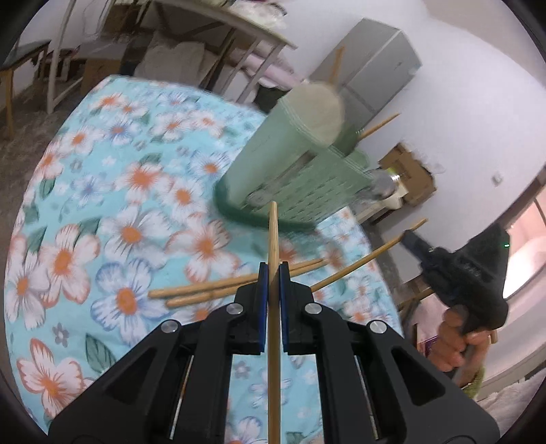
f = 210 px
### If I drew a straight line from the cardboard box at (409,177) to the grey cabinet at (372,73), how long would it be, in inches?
I'd say 42.3 in.

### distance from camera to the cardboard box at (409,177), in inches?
Roughly 57.4 in from the viewpoint.

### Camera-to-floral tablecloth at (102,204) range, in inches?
About 5.9 in.

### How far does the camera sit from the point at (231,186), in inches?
Around 9.4 in.

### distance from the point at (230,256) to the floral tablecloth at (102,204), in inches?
It comes to 5.6 in.

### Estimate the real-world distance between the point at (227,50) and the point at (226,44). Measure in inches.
Roughly 3.9 in.

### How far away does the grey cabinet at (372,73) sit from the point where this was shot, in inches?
Roughly 59.3 in from the viewpoint.

